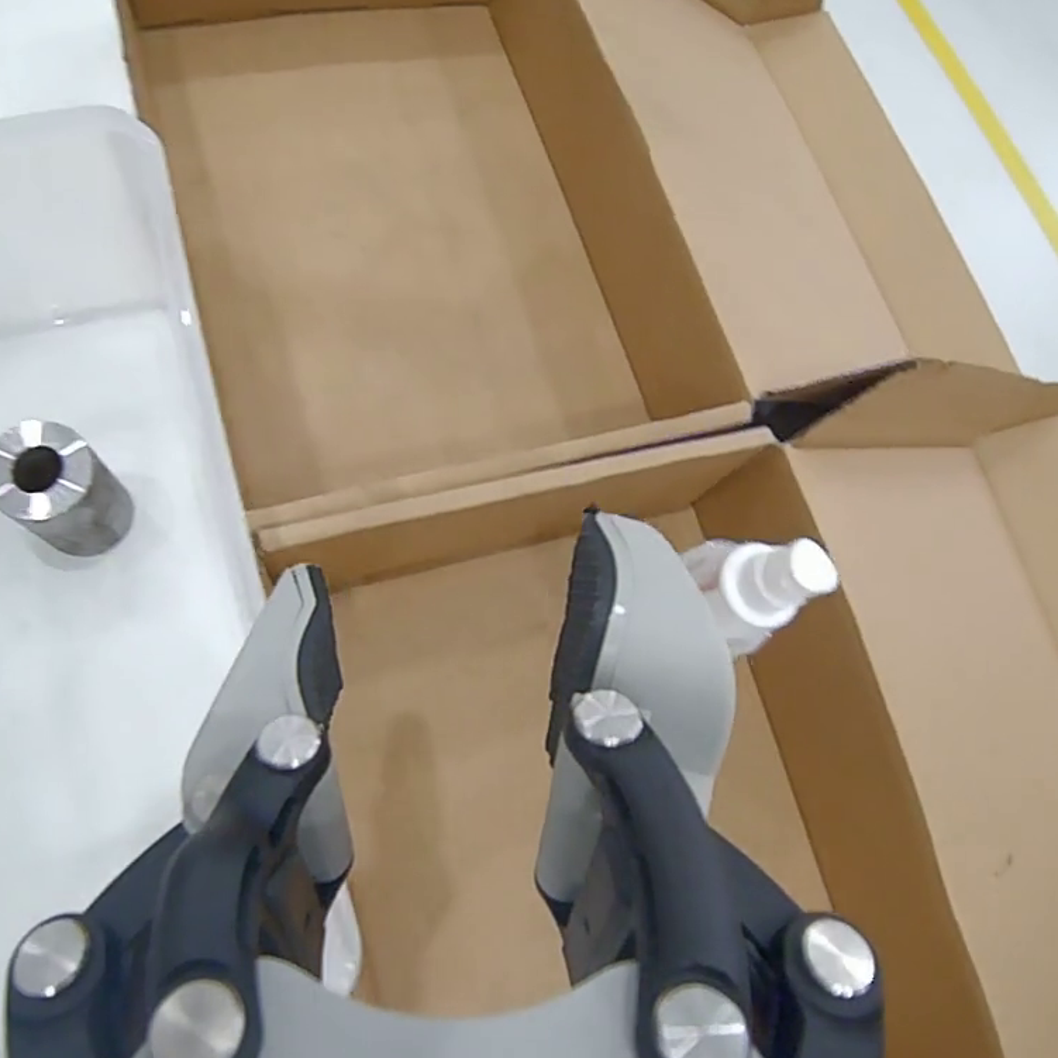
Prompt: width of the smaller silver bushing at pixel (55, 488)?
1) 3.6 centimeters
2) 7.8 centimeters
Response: 1

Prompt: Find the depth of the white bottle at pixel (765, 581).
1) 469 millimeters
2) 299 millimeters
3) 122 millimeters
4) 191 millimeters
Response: 4

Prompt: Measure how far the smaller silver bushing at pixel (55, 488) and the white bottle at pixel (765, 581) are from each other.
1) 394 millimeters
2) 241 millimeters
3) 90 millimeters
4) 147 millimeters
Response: 2

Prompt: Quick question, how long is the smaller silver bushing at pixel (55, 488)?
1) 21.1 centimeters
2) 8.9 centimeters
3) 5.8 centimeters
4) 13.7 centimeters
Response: 3

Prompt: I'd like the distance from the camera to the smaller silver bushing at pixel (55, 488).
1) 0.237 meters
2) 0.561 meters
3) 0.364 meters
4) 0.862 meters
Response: 1

